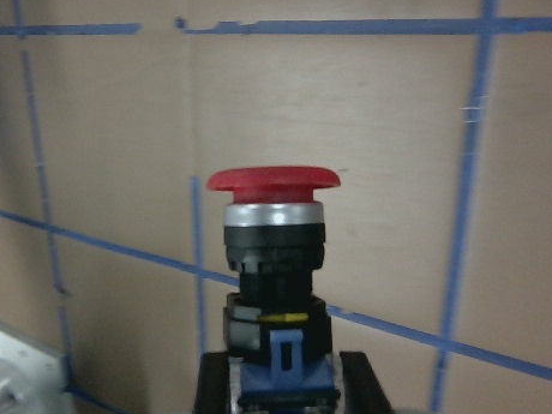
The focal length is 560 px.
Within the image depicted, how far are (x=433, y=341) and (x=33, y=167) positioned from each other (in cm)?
49.2

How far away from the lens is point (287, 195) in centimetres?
15.1

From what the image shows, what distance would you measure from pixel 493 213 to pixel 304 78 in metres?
0.170

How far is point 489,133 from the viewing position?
0.380 metres

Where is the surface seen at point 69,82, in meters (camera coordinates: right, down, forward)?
(-0.220, -0.133, 0.578)

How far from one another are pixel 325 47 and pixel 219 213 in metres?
0.190

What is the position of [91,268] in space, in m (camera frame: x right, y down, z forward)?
(-0.221, 0.074, 0.661)

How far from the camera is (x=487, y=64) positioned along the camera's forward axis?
1.199 ft

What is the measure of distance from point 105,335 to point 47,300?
109 millimetres

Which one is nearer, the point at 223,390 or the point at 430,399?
the point at 223,390

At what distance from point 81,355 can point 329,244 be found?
0.433m

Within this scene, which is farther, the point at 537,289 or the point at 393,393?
the point at 393,393

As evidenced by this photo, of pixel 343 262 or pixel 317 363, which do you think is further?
pixel 343 262

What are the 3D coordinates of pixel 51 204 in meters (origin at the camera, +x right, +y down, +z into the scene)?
(-0.274, -0.003, 0.665)

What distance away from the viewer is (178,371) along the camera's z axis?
637mm

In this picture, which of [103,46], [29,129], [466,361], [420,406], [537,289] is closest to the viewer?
[537,289]

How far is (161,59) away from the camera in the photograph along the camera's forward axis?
1.650ft

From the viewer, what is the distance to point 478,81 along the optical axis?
1.221 ft

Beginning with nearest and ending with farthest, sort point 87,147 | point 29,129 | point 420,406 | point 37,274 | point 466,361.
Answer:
point 466,361, point 420,406, point 87,147, point 29,129, point 37,274

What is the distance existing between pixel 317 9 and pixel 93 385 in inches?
22.74

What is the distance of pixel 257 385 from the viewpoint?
14.1 cm

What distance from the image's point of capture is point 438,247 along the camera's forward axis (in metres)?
0.425

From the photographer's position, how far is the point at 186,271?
577mm
